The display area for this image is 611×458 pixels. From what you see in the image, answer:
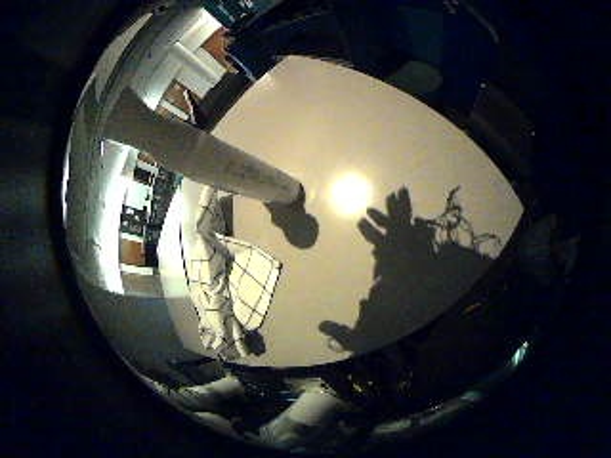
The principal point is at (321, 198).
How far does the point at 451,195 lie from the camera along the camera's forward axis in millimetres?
144

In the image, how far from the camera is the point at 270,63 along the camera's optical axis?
5.317ft

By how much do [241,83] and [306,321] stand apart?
203.71 inches

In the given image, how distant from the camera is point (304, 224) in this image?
213 millimetres

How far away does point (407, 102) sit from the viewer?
0.20m

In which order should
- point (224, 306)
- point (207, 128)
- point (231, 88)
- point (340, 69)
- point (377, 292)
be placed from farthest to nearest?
point (231, 88) → point (207, 128) → point (340, 69) → point (224, 306) → point (377, 292)

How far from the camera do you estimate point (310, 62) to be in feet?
1.17

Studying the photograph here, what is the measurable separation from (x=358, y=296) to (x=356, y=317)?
0.03m

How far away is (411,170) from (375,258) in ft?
0.41

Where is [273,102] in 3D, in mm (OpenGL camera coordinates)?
(-142, 250, -352)

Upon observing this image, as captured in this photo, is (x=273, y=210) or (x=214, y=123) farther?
(x=214, y=123)

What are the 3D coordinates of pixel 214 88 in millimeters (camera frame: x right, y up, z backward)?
(-3550, 3306, -3219)

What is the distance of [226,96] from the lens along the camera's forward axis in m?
3.23

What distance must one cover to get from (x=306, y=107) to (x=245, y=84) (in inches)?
188.19

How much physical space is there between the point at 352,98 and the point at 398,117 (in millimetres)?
101

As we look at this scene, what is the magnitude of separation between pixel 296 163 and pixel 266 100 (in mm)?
291

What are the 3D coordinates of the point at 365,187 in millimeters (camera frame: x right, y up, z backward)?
(57, 4, -192)

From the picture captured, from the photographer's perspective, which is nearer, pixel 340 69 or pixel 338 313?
pixel 338 313

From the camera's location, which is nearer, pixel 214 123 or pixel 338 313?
pixel 338 313

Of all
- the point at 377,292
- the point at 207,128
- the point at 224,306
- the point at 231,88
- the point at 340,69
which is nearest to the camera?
the point at 377,292

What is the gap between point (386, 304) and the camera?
0.455ft

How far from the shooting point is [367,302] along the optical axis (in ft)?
0.49

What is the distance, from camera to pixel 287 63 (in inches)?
16.49
